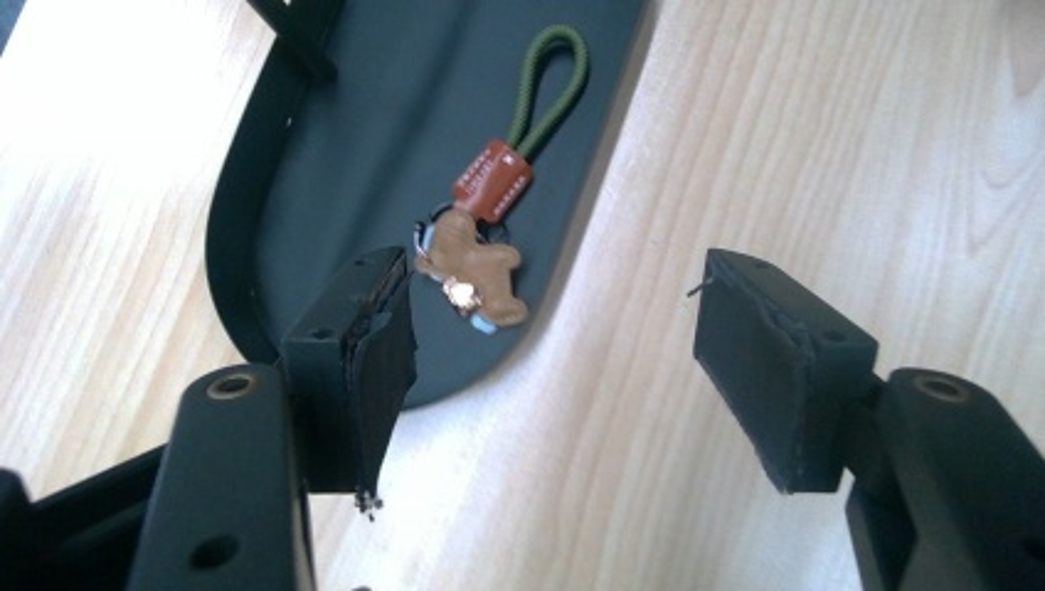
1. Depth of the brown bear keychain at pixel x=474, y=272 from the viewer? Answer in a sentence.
Seen from the camera, the brown bear keychain at pixel x=474, y=272 lies at a depth of 23.7 cm.
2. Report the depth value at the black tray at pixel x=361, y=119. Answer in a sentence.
In this image, the depth of the black tray at pixel x=361, y=119 is roughly 26.3 cm.
